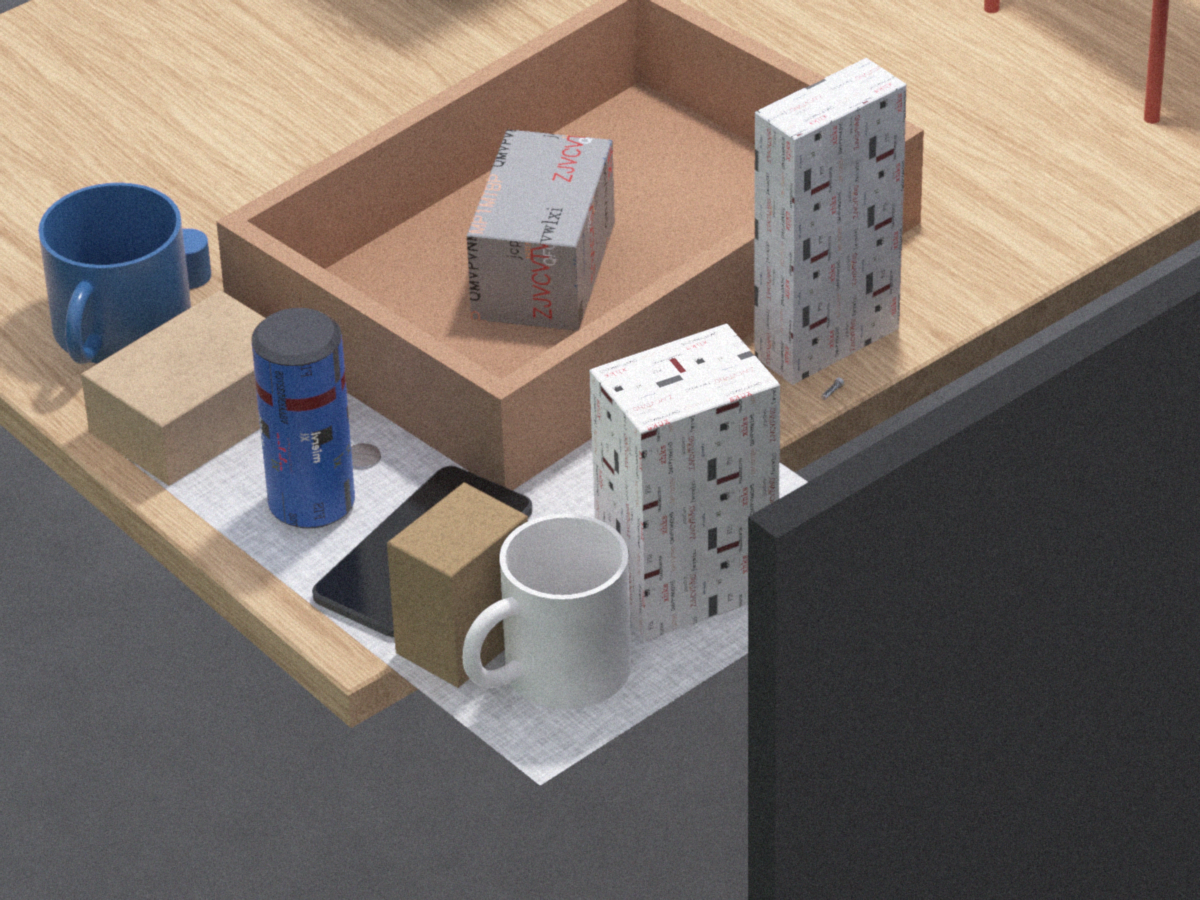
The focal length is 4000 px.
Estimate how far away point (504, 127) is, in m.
2.68
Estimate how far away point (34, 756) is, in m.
3.57
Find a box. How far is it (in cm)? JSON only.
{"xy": [449, 580], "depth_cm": 225.2}
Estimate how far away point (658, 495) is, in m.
2.27
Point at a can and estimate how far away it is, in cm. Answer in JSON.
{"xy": [303, 417], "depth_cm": 235.5}
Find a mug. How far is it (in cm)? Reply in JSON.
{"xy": [112, 267], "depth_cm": 249.3}
